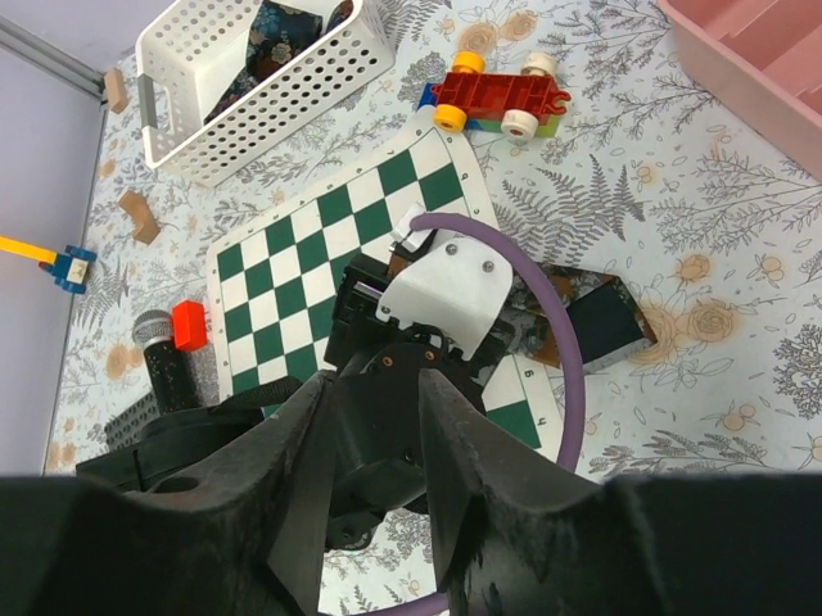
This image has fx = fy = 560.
How far across, left or right, is the red toy car from the jaws? The horizontal offset in the image from the tool tip to the red toy car is 11.1 centimetres right.
20 centimetres forward along the gripper axis — would that still leave it short of the pink tray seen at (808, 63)? Return a boolean. true
I need to line up with the pink tray. How far sideways? The lateral offset of the pink tray from the gripper fingertips is 29.0 centimetres right.
Moving forward 16 centimetres along where it's aimed, does the hand stay short of the red toy car? Return a boolean. true
